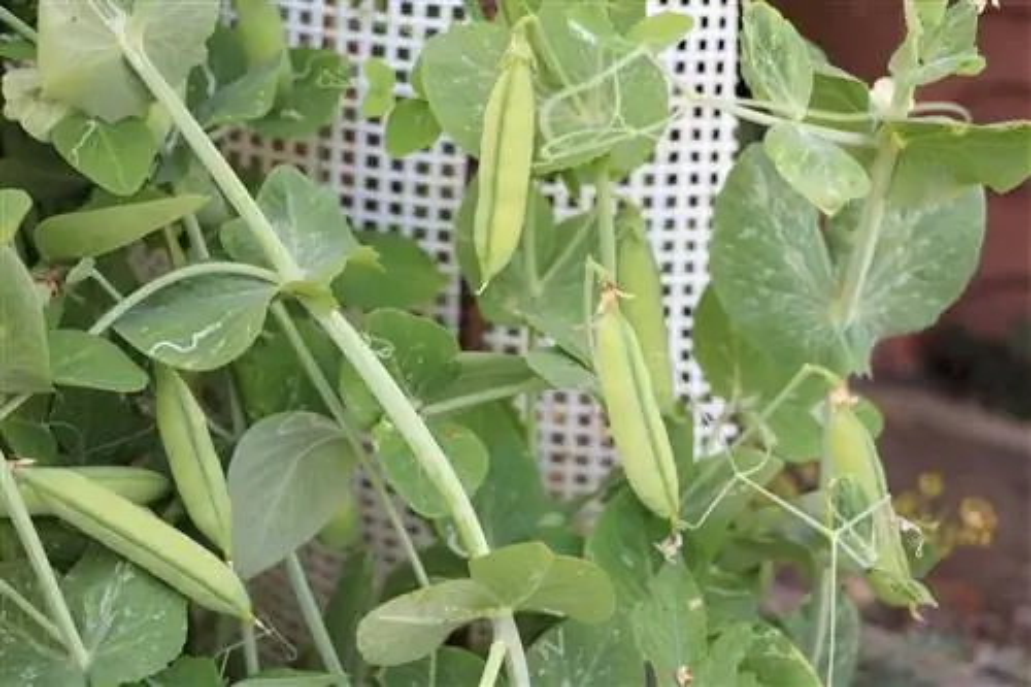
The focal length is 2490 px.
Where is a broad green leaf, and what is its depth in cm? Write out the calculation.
Pixel: (774, 265)
Opposite edges: (739, 157), (805, 360)
Size in the image = sqrt((805 - 739)^2 + (360 - 157)^2) = 213 px
Actual size ≈ 6.7 cm
Distance = focal length * actual size / size in the image = 2490 * 6.7 / 213 = 78.3 cm
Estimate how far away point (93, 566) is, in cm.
71.8
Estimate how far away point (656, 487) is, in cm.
72.0
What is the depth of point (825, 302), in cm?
78.7
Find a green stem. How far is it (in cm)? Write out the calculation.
Pixel: (349, 436)
Opposite edges: (277, 304), (427, 584)
Size in the image = sqrt((427 - 277)^2 + (584 - 304)^2) = 318 px
Actual size ≈ 9.6 cm
Distance = focal length * actual size / size in the image = 2490 * 9.6 / 318 = 75.2 cm
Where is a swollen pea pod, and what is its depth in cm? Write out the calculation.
Pixel: (506, 159)
Opposite edges: (485, 285), (520, 23)
Size in the image = sqrt((520 - 485)^2 + (285 - 23)^2) = 264 px
Actual size ≈ 7.4 cm
Distance = focal length * actual size / size in the image = 2490 * 7.4 / 264 = 69.8 cm
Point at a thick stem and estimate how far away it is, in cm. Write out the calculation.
Pixel: (314, 617)
Opposite edges: (289, 555), (341, 685)
Size in the image = sqrt((341 - 289)^2 + (685 - 555)^2) = 140 px
Actual size ≈ 4.3 cm
Distance = focal length * actual size / size in the image = 2490 * 4.3 / 140 = 76.5 cm
